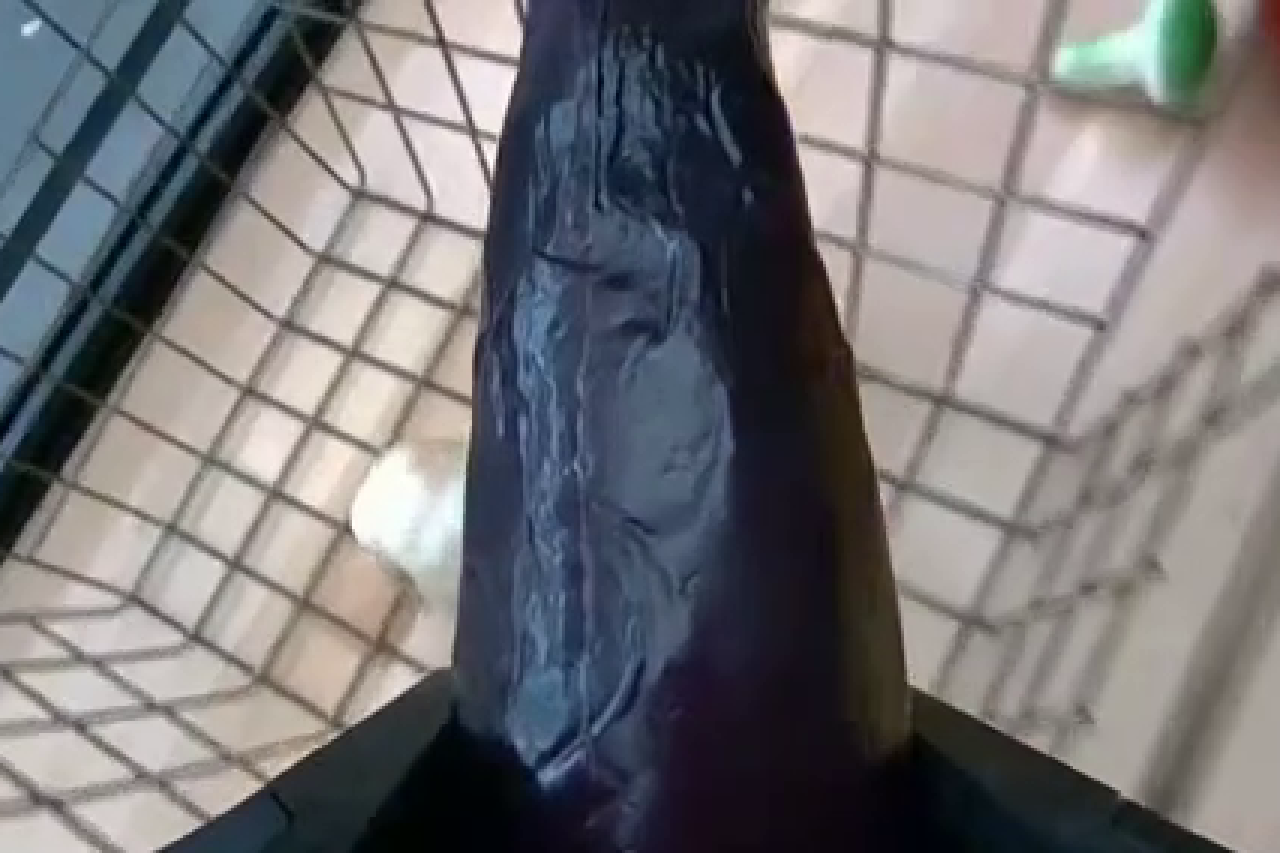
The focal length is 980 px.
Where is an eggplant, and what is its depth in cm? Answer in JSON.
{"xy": [677, 626], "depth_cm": 7.8}
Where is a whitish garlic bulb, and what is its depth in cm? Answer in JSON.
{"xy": [404, 515], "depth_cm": 24.4}
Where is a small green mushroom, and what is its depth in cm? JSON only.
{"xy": [1152, 58], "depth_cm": 24.0}
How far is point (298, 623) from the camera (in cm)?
29.5
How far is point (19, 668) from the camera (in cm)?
31.8
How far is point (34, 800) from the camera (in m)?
0.306
